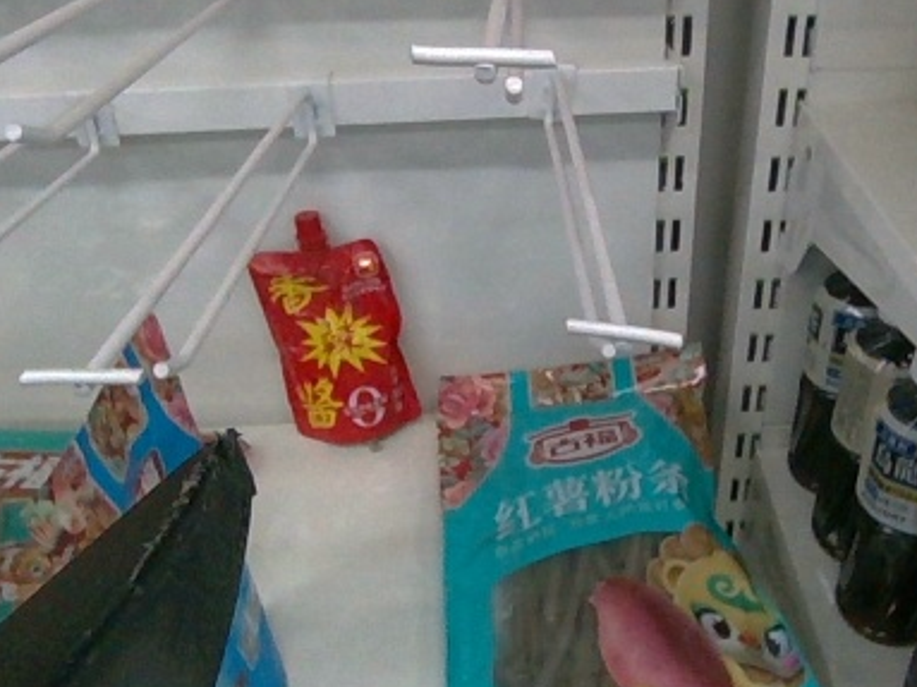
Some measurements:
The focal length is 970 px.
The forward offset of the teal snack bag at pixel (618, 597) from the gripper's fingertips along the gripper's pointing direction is 0.280 metres.
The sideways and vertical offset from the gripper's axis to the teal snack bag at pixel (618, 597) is 0.030 metres to the right and 0.350 metres down.
